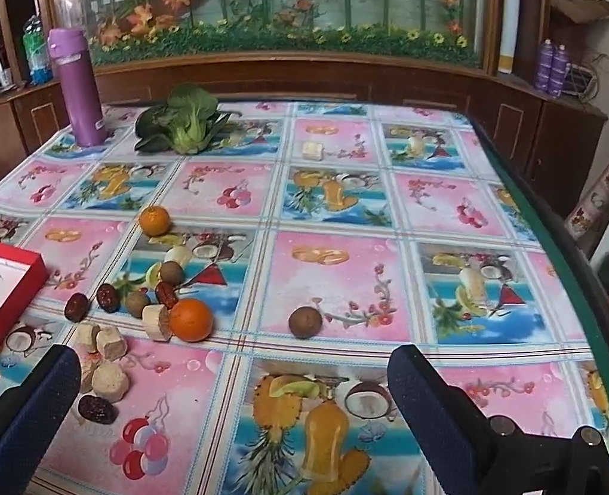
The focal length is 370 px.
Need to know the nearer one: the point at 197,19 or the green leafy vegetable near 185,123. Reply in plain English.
The green leafy vegetable near 185,123 is closest.

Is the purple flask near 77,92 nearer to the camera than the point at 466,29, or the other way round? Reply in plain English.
The purple flask near 77,92 is the nearer one.

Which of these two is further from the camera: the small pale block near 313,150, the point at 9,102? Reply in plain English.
The point at 9,102 is farther.

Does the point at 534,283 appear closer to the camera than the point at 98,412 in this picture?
No

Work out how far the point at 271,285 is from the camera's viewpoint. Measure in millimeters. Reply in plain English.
I'd estimate 320 millimeters.

